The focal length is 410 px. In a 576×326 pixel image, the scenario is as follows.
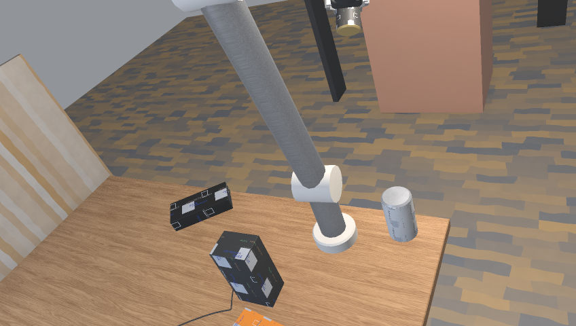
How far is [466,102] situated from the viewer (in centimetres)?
253.0

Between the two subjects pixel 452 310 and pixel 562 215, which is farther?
pixel 562 215

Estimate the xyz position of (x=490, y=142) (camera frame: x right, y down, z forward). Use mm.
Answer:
(1140, -113, 2312)

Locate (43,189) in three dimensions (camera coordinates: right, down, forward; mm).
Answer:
(-836, 90, 1408)

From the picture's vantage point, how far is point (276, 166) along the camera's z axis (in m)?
2.78

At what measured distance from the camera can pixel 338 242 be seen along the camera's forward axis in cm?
96.0

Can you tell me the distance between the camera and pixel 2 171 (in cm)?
129.6

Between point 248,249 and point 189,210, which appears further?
point 189,210

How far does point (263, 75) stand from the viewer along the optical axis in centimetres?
66.2

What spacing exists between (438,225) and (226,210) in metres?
0.60

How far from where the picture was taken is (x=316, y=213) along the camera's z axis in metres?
0.94

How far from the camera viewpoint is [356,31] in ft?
3.68

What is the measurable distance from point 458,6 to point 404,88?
0.61 meters

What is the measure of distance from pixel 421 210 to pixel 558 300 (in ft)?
2.29

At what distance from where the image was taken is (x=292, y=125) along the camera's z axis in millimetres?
748

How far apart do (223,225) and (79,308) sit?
436 mm

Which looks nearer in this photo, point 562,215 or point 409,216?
point 409,216
